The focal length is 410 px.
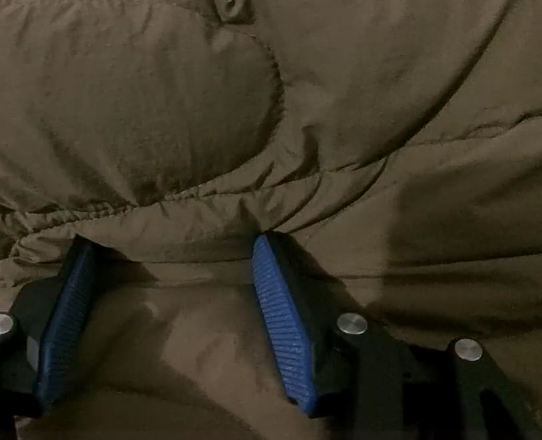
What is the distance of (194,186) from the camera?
0.10m

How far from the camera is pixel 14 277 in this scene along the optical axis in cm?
9.2

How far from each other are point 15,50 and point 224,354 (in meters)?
0.09

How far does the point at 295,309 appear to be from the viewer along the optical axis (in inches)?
3.21

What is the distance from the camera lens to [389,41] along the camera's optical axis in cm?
8.2

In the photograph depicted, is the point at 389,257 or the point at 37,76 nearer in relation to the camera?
the point at 37,76

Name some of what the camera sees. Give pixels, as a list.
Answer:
- brown puffer jacket (303,69)

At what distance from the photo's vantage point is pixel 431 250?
0.10m

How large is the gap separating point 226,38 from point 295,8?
0.02m

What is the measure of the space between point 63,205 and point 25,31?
0.04 m

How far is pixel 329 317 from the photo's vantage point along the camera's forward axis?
0.265ft

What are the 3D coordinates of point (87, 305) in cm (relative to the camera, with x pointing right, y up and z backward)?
(-4.4, -2.2, -9.2)

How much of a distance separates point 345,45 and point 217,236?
0.05 m

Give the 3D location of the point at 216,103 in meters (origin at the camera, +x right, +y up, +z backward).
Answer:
(-0.011, 0.025, -0.084)

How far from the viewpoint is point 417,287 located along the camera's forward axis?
99mm

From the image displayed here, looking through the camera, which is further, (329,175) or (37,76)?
(329,175)

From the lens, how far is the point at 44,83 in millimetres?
72
